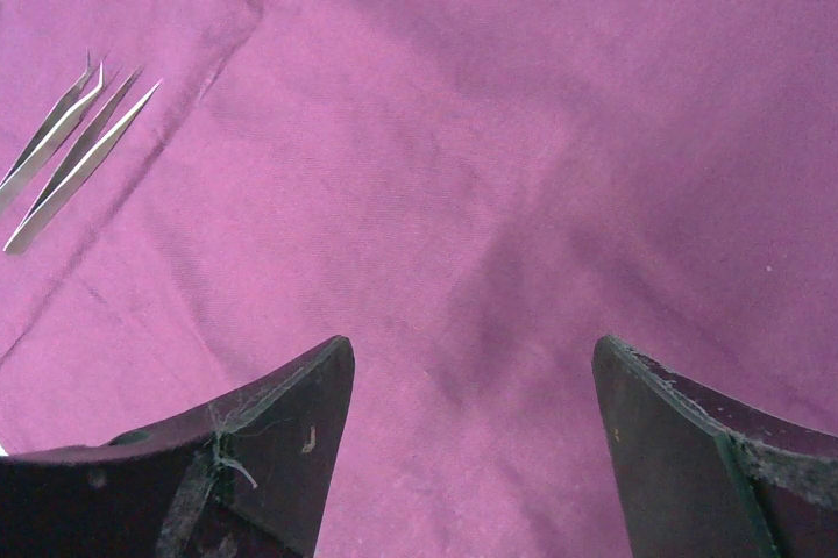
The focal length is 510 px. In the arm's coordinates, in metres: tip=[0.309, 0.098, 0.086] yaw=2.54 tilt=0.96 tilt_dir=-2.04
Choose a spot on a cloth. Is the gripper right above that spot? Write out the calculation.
Cloth: at (471, 183)
Going straight down, the gripper lands at: (509, 338)
Error right in the image ≈ -0.017 m
Error up in the image ≈ 0.072 m
Image right, in the arm's axes = (cos(yaw), sin(yaw)) = (cos(2.54), sin(2.54)) = (-0.824, 0.566)
Image up, in the arm's axes = (-sin(yaw), cos(yaw)) = (-0.566, -0.824)
Move = error right · image right + error up · image up = -0.017 · (-0.824, 0.566) + 0.072 · (-0.566, -0.824) = (-0.027, -0.069) m
New position = tip + move = (0.309, 0.098) + (-0.027, -0.069) = (0.282, 0.029) m
Distance to move = √((-0.027)² + (-0.069)²) = 0.074 m
Lined up (within 0.02 m)? 0.074 ≥ 0.02, so no
